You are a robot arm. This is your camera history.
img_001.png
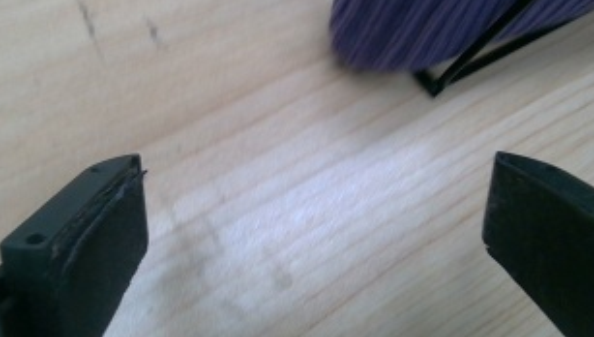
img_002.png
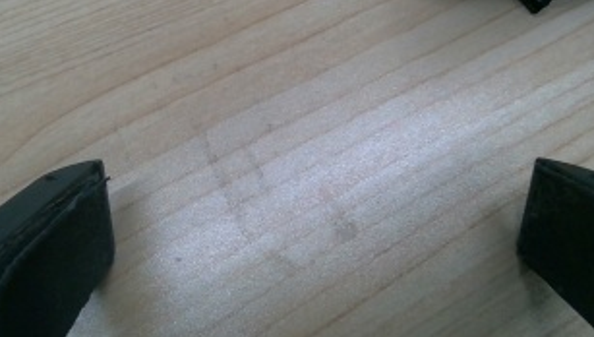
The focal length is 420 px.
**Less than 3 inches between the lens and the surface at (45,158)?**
no

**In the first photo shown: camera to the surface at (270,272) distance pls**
approximately 5.1 inches

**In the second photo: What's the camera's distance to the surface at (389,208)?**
approximately 4.1 inches

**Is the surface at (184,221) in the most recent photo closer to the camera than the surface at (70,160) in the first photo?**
yes

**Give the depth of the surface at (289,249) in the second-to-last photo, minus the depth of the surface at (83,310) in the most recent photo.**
1.5 inches

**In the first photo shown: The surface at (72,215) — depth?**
approximately 2.7 inches

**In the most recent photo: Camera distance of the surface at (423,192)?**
approximately 4.2 inches

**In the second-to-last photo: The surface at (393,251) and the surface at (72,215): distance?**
approximately 3.8 inches

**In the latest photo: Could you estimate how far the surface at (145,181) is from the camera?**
approximately 4.1 inches

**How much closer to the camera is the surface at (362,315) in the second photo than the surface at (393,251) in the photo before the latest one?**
1.5 inches

